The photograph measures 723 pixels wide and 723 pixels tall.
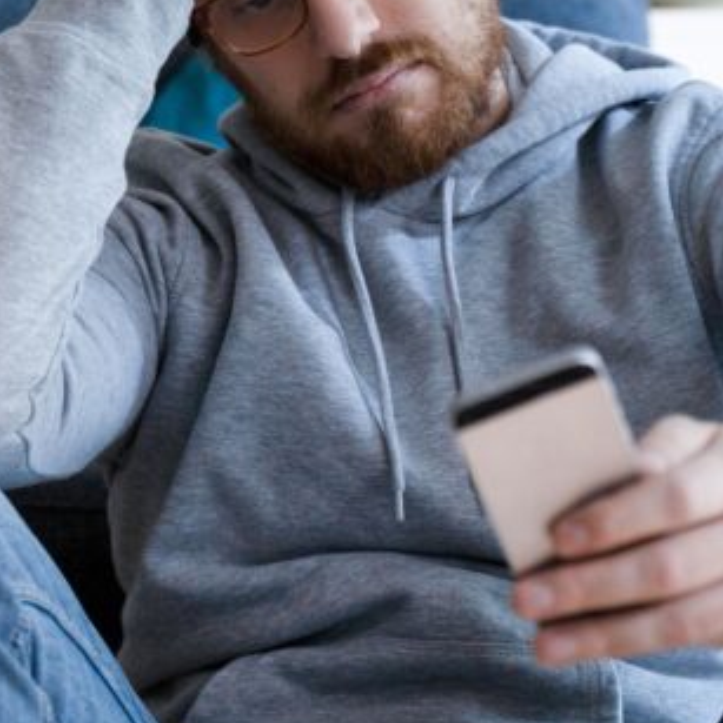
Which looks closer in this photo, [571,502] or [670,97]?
[571,502]

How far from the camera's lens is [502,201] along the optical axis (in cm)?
123

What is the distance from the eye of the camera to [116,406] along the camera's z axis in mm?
1169

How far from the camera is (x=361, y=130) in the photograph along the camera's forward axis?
120cm

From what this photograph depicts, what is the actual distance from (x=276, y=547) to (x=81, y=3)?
35 centimetres

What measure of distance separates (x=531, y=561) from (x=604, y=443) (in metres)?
0.06

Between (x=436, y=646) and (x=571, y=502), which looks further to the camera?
(x=436, y=646)

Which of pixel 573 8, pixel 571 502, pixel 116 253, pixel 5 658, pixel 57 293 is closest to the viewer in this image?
pixel 571 502

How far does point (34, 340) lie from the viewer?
101 centimetres

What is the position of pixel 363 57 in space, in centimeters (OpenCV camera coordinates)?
(0, -20, 120)

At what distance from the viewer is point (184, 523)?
1148 mm

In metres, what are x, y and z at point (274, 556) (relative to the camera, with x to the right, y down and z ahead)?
(-0.05, 0.12, 1.14)

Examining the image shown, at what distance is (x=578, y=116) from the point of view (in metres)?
1.23

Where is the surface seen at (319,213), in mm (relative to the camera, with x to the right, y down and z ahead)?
(-28, -99, 1247)

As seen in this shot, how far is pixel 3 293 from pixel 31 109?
0.11m

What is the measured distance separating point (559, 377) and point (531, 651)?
1.36 ft

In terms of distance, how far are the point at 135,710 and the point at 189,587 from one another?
7.4 inches

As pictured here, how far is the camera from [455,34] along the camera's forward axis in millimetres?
1239

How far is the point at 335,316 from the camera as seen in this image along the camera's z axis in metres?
1.21

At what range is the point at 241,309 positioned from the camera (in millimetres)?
1191

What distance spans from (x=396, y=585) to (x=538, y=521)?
0.37 meters

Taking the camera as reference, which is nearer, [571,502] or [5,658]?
[571,502]

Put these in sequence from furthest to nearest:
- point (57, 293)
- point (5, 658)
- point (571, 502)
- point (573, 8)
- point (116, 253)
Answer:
point (573, 8) > point (116, 253) > point (57, 293) > point (5, 658) > point (571, 502)
